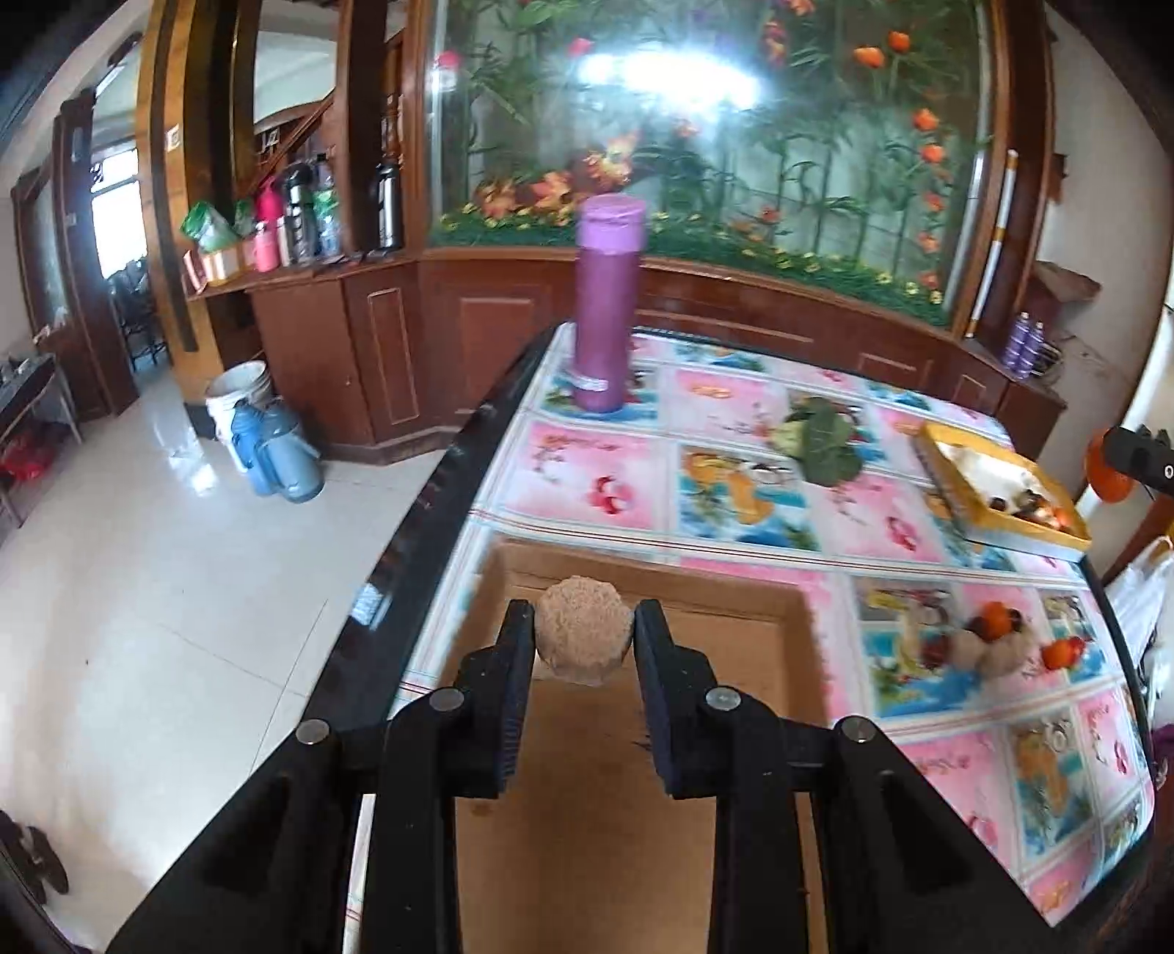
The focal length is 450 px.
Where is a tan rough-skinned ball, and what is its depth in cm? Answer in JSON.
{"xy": [584, 641], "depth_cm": 10.9}
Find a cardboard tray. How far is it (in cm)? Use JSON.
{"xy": [734, 610], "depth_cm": 28.4}
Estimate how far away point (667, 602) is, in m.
0.290
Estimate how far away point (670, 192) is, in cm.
105.8
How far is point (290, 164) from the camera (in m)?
1.026
